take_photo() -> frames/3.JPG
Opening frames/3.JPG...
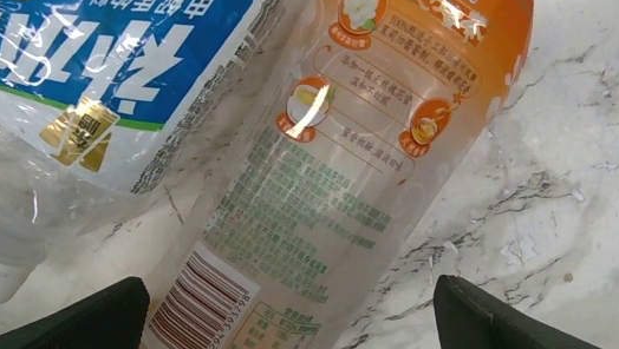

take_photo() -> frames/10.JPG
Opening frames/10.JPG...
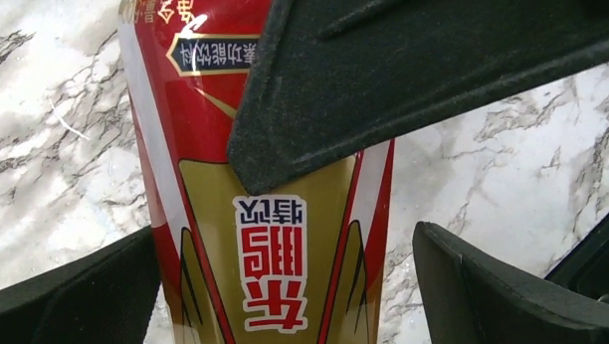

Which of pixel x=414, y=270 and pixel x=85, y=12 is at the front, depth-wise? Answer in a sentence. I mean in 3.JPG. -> Checking pixel x=414, y=270 against pixel x=85, y=12, the one with less depth is pixel x=85, y=12.
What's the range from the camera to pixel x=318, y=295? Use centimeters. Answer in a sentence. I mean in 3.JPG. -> From where the picture was taken, pixel x=318, y=295 is about 14.0cm away.
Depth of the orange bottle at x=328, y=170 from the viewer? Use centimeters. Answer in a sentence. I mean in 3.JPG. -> The depth of the orange bottle at x=328, y=170 is 13.3cm.
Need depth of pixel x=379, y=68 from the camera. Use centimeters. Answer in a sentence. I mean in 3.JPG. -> Pixel x=379, y=68 sits 12.9cm from the camera.
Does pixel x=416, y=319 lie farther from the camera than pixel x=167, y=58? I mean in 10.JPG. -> yep
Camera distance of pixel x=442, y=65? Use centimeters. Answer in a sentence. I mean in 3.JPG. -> The depth of pixel x=442, y=65 is 12.8cm.
